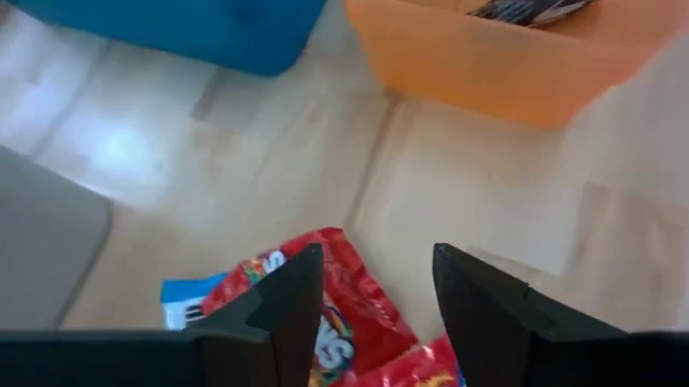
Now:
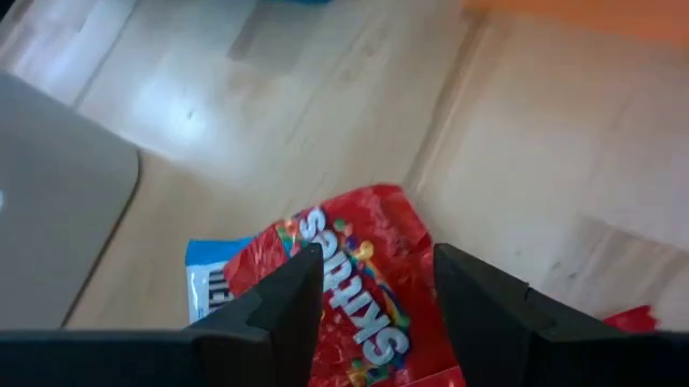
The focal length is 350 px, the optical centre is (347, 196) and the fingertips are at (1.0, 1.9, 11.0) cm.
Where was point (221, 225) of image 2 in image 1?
[187, 267]
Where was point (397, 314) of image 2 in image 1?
[343, 328]
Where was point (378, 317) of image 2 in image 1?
[328, 331]
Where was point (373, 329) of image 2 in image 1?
[325, 341]
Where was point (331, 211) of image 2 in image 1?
[288, 250]
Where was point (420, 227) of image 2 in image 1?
[358, 260]
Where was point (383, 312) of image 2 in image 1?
[332, 327]
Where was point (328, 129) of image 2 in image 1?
[281, 183]
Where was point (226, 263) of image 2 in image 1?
[201, 298]
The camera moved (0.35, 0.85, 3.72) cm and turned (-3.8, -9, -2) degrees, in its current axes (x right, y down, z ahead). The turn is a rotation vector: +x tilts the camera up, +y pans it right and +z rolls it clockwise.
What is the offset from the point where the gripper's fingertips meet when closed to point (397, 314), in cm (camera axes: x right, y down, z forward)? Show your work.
Same point in image 1: (343, 328)
Lens distortion: small, but the parallax is too slight for a reliable depth
Estimated depth ≈ 11.3 cm
Right of the camera = (x − centre x) × depth / focal length = (397 − 347) × 11.3 / 350 = 1.6 cm
Down from the camera = (y − centre y) × depth / focal length = (314 − 196) × 11.3 / 350 = 3.8 cm
From the fingertips = (right, down, depth) − fingertips = (1.6, 3.8, 11.3) − (1.0, 1.9, 11.0) = (0.6, 1.9, 0.3) cm
Between the fingers? no
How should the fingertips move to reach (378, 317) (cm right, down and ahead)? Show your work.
Same point in image 1: (328, 331)
Lens distortion: small, but the parallax is too slight for a reliable depth
Estimated depth ≈ 11.4 cm
Right of the camera = (x − centre x) × depth / focal length = (378 − 347) × 11.4 / 350 = 1.0 cm
Down from the camera = (y − centre y) × depth / focal length = (317 − 196) × 11.4 / 350 = 3.9 cm
From the fingertips = (right, down, depth) − fingertips = (1.0, 3.9, 11.4) − (1.0, 1.9, 11.0) = (0.0, 2.0, 0.4) cm
Between the fingers? no
